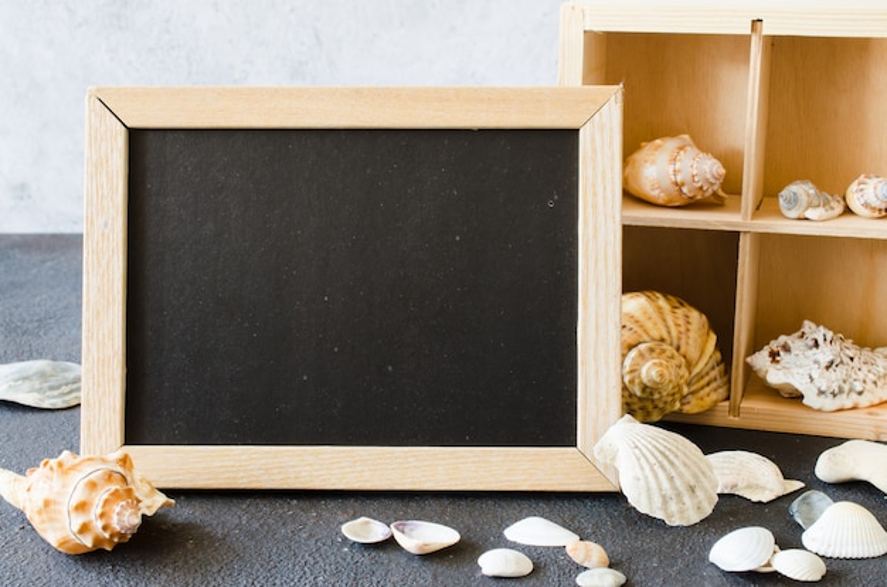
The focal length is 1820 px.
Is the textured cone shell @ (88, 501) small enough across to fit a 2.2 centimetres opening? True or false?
False
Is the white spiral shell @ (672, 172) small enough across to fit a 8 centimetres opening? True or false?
True
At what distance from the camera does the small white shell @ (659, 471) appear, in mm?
822 millimetres
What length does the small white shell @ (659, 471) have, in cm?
5.9 centimetres
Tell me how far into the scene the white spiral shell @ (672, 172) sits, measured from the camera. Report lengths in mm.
962 millimetres
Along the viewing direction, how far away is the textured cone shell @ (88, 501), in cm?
79.8 centimetres
